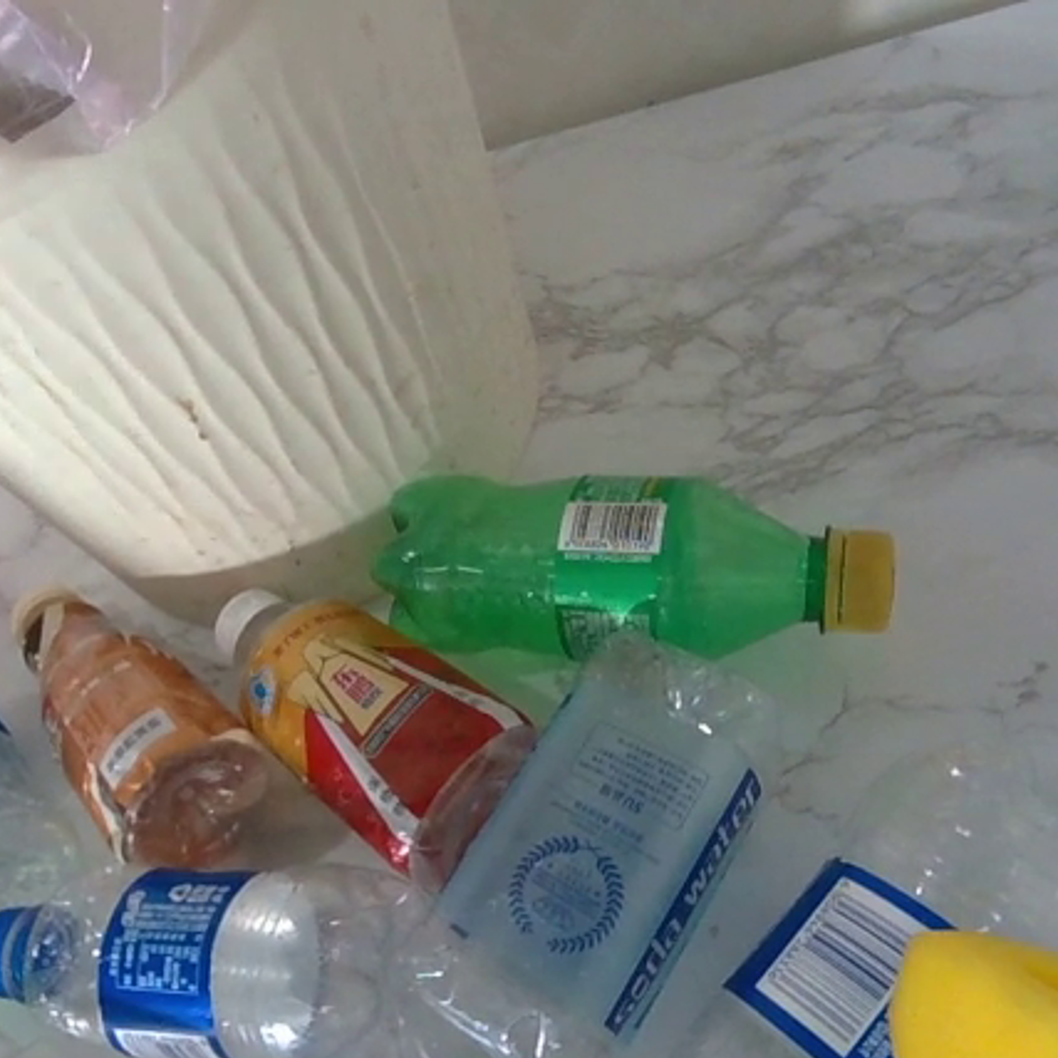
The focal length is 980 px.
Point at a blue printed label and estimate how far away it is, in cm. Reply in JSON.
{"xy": [157, 1014], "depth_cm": 27.0}
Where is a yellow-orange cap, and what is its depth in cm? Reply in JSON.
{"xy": [858, 556], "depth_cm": 27.7}
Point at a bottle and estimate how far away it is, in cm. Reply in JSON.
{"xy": [543, 568], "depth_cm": 29.9}
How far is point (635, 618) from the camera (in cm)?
28.8
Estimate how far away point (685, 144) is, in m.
0.476
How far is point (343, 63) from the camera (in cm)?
25.1
